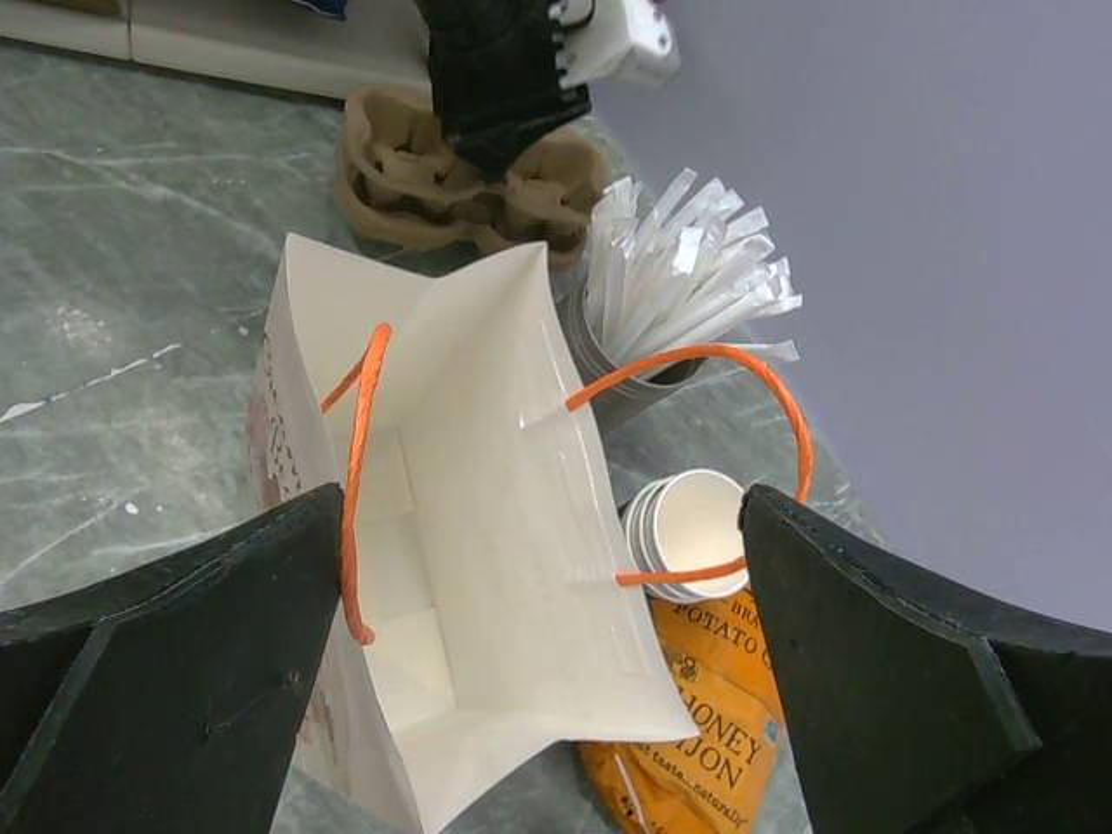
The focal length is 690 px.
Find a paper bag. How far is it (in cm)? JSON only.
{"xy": [471, 400], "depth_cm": 37.3}
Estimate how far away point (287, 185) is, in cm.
54.7
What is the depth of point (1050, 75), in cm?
46.7
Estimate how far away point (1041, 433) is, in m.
0.581
